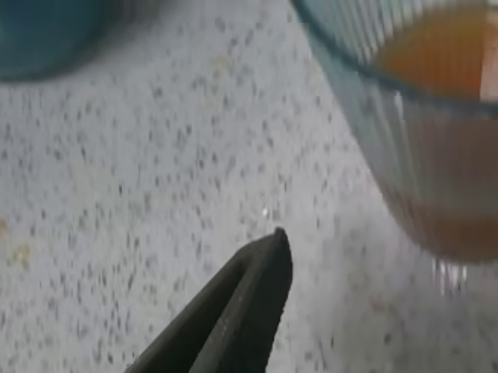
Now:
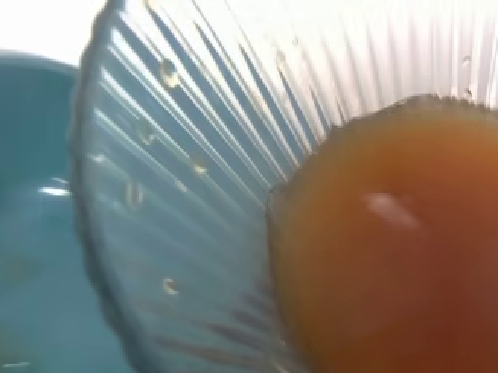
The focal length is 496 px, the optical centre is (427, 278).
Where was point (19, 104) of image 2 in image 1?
out of view
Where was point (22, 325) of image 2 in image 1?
out of view
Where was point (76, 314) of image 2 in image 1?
out of view
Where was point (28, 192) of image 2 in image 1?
out of view
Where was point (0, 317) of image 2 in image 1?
out of view
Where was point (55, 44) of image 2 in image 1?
out of view
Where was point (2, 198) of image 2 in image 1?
out of view
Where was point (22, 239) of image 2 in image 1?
out of view
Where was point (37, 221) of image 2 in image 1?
out of view
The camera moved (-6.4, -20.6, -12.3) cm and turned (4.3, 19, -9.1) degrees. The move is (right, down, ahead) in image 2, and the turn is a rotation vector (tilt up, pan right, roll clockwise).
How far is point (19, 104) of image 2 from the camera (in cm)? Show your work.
In image 1: out of view, so can't triangulate
Estimated depth: about 25.2 cm
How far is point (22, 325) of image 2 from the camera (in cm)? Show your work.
In image 1: out of view, so can't triangulate
Estimated depth: about 27.5 cm
